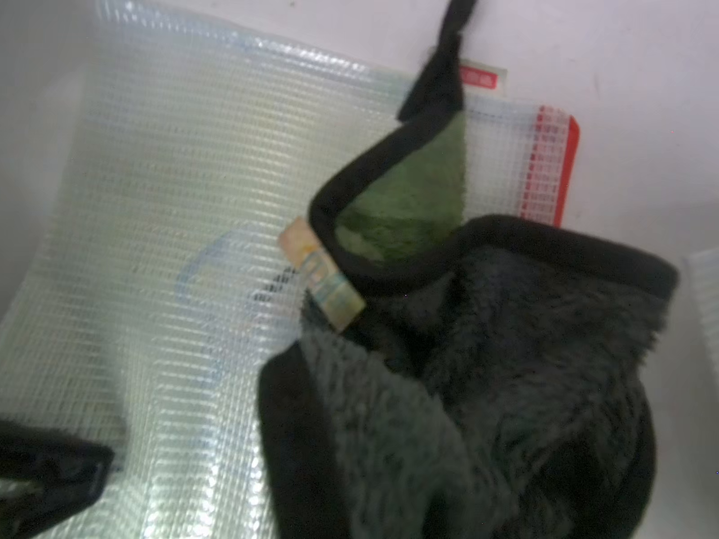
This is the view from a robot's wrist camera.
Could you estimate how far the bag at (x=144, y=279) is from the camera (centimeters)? About 11.2cm.
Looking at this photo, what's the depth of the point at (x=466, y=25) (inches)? Its depth is about 4.5in.
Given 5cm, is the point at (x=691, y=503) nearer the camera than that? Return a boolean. False
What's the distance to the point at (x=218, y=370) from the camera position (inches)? 4.3in from the camera.
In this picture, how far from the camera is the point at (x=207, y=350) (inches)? Somewhere near 4.3in.
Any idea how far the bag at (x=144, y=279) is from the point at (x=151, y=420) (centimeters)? The distance is about 4.5cm.
